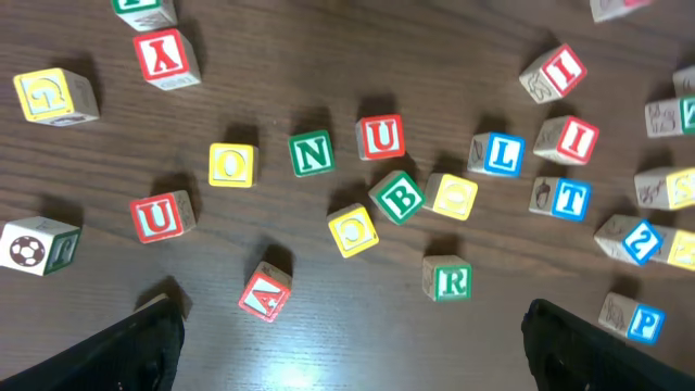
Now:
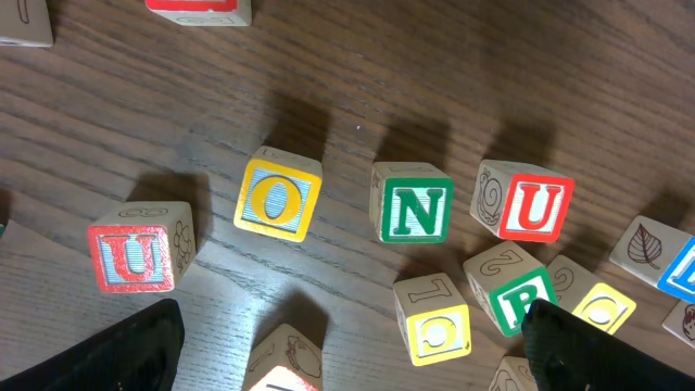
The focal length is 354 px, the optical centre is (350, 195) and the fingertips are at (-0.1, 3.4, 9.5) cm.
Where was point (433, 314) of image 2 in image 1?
[345, 217]
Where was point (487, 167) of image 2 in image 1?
[356, 125]
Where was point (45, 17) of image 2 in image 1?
[95, 104]
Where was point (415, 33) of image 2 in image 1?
[293, 63]
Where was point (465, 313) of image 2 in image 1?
[365, 213]
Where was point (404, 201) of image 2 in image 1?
[302, 149]
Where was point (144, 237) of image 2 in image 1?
[162, 203]
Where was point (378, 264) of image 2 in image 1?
[312, 206]
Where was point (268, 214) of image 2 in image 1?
[228, 174]
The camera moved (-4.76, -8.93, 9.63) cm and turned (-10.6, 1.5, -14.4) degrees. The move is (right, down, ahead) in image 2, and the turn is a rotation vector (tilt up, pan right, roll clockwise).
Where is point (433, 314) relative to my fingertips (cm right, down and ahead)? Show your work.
In image 1: (345, 217)
Lens distortion: small
Without the rotation = (345, 217) rotated by (10.6, -1.5, 14.4) degrees = (339, 149)
Parallax in y = 149 − 314 = -165 px
Pixels from centre = 149 − 195 = -46 px
Depth = (focal length × move down − pixels from centre × move ahead) ÷ parallax = (354 × (-8.93) − (-46) × 9.63) ÷ (-165) = (-3161.22 − (-442.98)) ÷ (-165) = -2718.24 ÷ (-165) = 16.5 cm
Right of the camera = (x − centre x) × depth ÷ focal length = (433 − 350) × 16.5 ÷ 354 = 3.9 cm
Down from the camera = (y − centre y) × depth ÷ focal length = (314 − 195) × 16.5 ÷ 354 = 5.5 cm
From the fingertips = (right, down, depth) − fingertips = (3.9, 5.5, 16.5) − (-0.1, 3.4, 9.5) = (4.0, 2.1, 7.0) cm
Is that point where the fingertips would close? no
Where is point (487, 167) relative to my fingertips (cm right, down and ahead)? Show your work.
In image 1: (356, 125)
Lens distortion: small
Without the rotation = (356, 125) rotated by (10.6, -1.5, 14.4) degrees = (374, 57)
Parallax in x = 374 − 487 = -113 px
Pixels from centre = 374 − 350 = 24 px
Depth = (focal length × move right − pixels from centre × move ahead) ÷ parallax = (354 × (-4.76) − 24 × 9.63) ÷ (-113) = (-1685.04 − 231.12) ÷ (-113) = -1916.16 ÷ (-113) = 17.0 cm
Right of the camera = (x − centre x) × depth ÷ focal length = (487 − 350) × 17.0 ÷ 354 = 6.6 cm
Down from the camera = (y − centre y) × depth ÷ focal length = (167 − 195) × 17.0 ÷ 354 = -1.3 cm
From the fingertips = (right, down, depth) − fingertips = (6.6, -1.3, 17.0) − (-0.1, 3.4, 9.5) = (6.7, -4.7, 7.5) cm
Is that point where the fingertips would close? no
